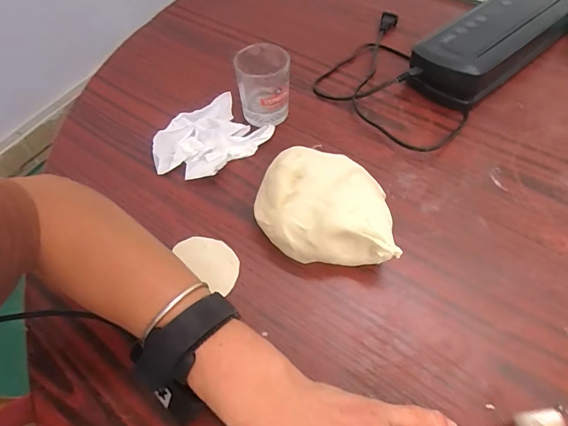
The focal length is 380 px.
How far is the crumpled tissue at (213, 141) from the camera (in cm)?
46.5
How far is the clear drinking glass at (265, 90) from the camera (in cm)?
47.1
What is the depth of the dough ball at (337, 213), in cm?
38.1
